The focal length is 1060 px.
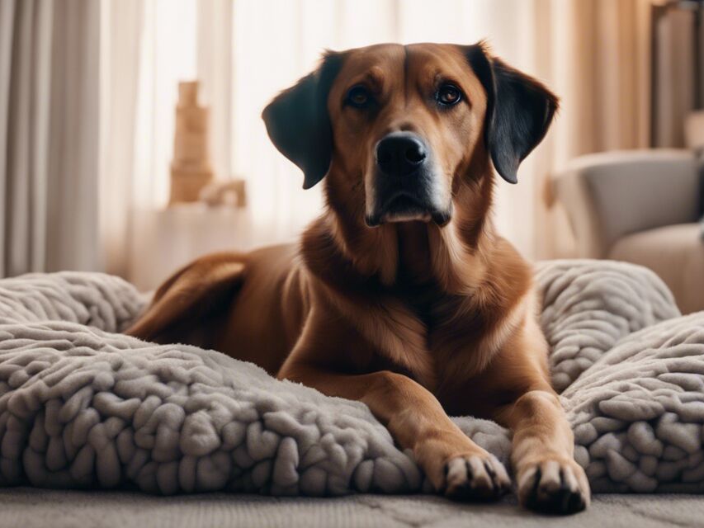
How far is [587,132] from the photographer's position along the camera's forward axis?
14.8 ft

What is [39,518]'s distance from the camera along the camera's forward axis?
1.14m

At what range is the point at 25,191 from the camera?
12.2 feet

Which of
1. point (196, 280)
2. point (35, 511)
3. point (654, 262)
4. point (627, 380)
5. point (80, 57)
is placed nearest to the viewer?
point (35, 511)

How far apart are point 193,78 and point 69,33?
1.52 feet

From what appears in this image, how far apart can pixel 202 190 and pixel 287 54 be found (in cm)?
75

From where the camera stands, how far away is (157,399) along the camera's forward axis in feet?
4.34

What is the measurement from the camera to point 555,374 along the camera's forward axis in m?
1.89

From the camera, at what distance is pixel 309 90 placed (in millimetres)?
1840

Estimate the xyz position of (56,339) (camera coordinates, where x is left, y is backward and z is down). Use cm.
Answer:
(44, -161, 11)

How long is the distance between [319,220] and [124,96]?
7.58 feet

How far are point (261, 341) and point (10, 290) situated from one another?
48 cm

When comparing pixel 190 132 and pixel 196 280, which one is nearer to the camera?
pixel 196 280

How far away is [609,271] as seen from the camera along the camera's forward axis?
2.12 metres

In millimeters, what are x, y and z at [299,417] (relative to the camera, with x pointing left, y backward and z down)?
(64, -1309, 188)

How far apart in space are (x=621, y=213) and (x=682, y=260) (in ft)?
1.32

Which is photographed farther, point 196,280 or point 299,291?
point 196,280

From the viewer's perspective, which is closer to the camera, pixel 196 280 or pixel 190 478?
pixel 190 478

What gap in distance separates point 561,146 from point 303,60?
1.19m

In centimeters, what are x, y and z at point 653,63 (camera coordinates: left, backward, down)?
(-135, -465, -90)

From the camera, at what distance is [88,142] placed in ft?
12.5

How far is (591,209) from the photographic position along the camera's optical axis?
343 cm

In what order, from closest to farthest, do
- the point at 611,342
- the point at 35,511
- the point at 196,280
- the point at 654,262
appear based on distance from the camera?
the point at 35,511
the point at 611,342
the point at 196,280
the point at 654,262
